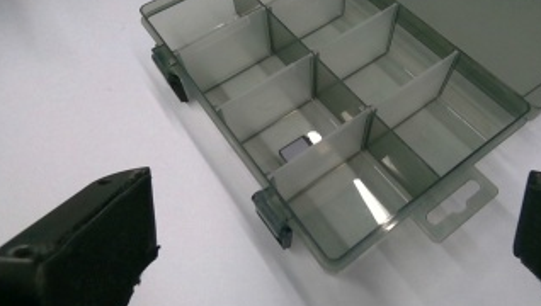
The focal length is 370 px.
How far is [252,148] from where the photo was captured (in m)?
0.227

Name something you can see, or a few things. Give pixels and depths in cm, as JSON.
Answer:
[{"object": "box", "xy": [335, 90], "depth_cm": 20.7}]

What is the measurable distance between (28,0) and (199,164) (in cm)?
23.2

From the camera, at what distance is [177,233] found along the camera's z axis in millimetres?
208

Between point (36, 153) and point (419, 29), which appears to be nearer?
point (419, 29)

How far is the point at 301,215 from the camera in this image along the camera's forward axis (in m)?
0.204

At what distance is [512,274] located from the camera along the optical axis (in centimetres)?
17.7

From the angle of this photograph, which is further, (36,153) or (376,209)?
(36,153)

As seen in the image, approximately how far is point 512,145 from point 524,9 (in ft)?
0.375

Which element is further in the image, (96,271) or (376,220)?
(376,220)

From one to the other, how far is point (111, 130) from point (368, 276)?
0.183 m

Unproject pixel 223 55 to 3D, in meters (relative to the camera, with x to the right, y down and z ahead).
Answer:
(-0.029, -0.062, 0.236)

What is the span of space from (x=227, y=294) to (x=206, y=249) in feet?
0.088

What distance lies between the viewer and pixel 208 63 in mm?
234

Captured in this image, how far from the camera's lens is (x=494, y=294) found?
173 millimetres

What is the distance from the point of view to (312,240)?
156 mm

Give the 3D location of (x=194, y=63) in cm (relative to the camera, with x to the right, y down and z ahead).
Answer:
(-4.5, -5.4, 22.7)

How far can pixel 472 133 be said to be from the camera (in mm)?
213
